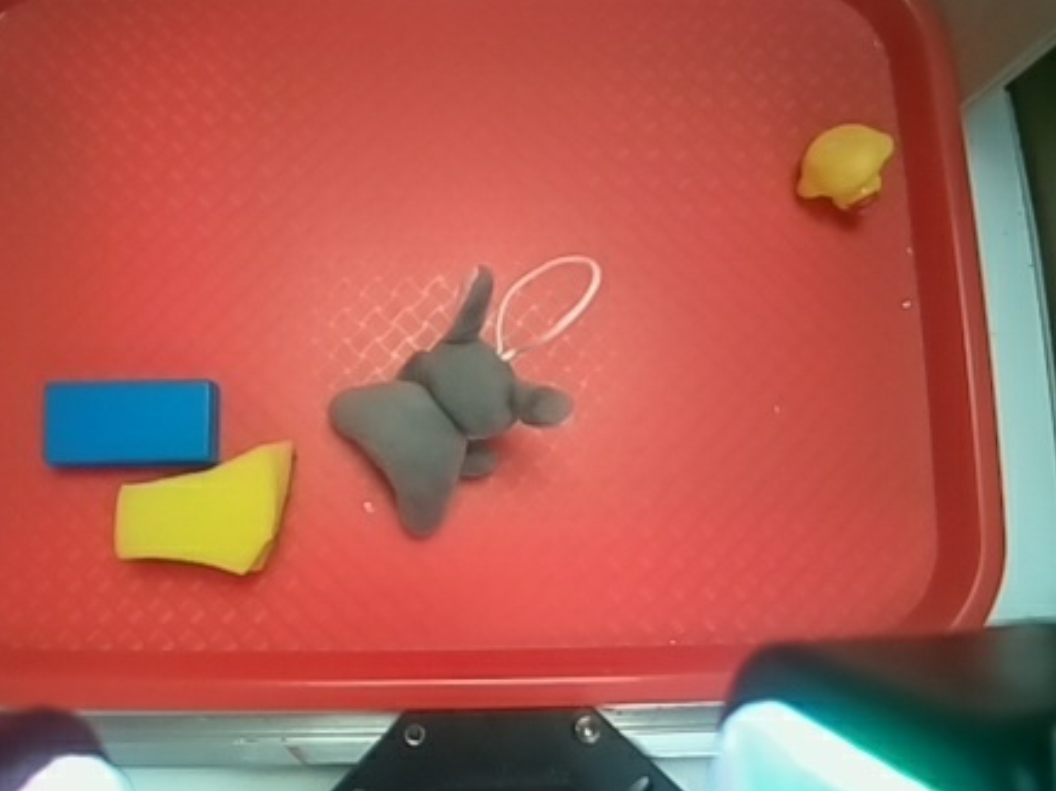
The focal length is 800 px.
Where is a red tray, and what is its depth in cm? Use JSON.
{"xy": [428, 641], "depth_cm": 28.4}
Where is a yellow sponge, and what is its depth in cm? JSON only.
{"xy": [202, 508], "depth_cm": 26.0}
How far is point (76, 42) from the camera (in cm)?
30.4
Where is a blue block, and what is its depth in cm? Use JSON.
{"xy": [129, 423], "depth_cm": 27.6}
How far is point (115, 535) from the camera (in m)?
0.29
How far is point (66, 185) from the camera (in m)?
0.30
